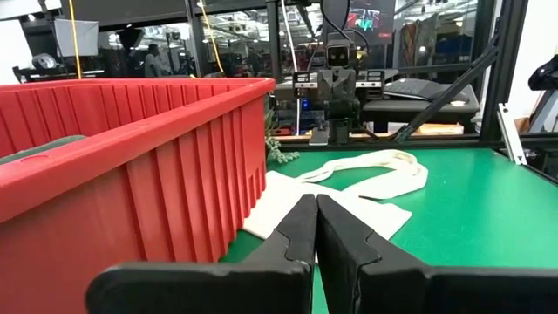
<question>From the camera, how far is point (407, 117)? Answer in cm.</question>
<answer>Approximately 89.4 cm.</answer>
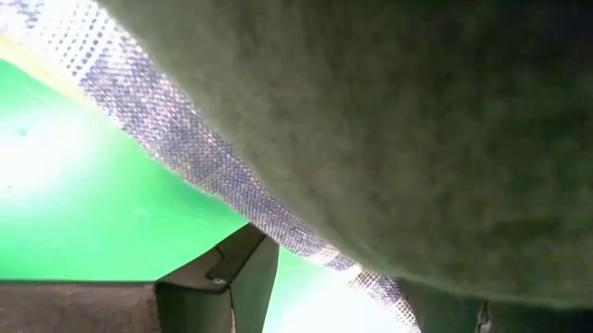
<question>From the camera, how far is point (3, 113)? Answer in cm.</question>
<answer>Approximately 10.2 cm.</answer>
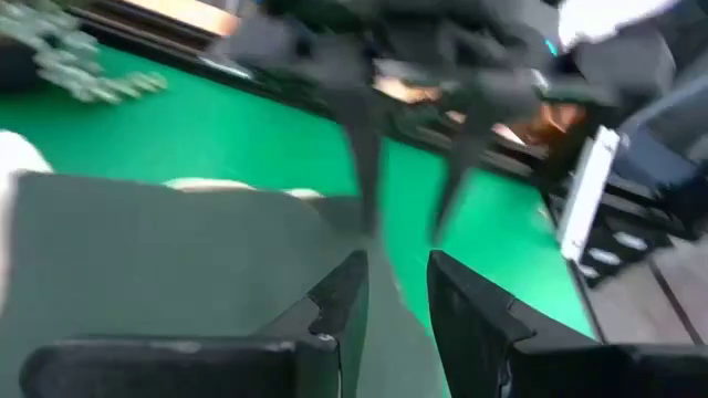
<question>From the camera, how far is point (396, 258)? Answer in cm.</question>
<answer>Approximately 32.3 cm.</answer>
